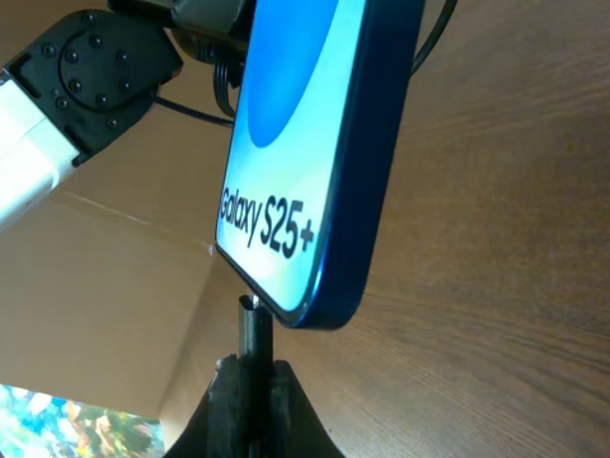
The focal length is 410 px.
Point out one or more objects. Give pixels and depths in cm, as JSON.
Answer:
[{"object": "charger", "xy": [253, 326], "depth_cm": 8.7}, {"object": "phone", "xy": [300, 167], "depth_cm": 6.5}]

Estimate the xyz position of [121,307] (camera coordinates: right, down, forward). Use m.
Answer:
(-0.401, 0.171, 0.865)

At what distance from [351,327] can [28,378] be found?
778 millimetres

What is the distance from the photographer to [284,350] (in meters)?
0.486

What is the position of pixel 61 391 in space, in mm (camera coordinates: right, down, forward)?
(-522, 349, 833)

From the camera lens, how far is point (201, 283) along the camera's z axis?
0.929 meters

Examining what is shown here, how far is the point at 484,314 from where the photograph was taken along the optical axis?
0.272 m

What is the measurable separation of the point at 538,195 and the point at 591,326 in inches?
3.48

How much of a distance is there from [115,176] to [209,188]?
20.2 cm

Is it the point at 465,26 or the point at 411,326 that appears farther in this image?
the point at 465,26

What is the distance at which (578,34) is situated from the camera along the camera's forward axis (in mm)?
291

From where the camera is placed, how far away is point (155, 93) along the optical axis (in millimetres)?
219

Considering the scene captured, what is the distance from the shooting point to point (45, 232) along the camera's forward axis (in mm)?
795

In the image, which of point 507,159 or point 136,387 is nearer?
point 507,159

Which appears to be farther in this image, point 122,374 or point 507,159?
point 122,374

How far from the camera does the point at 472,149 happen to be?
339mm

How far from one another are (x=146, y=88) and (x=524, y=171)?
0.244 m

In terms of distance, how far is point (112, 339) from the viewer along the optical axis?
0.863 m
